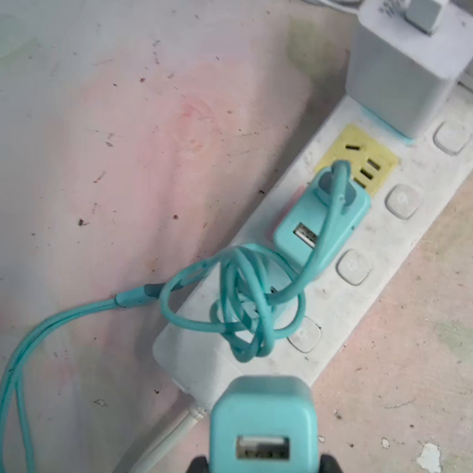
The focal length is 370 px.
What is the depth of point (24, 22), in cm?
26.0
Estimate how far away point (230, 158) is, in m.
0.233
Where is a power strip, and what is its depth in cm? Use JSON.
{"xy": [438, 158], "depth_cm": 19.2}
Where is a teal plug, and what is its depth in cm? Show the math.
Pixel: (265, 427)
Opposite edges: (209, 467), (318, 467)
Span in the image = 318 - 209 = 109 px
True span ≈ 2.2 cm
Depth = focal length · true span / span in the image = 370 · 2.2 / 109 = 7.5 cm
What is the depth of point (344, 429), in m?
0.208
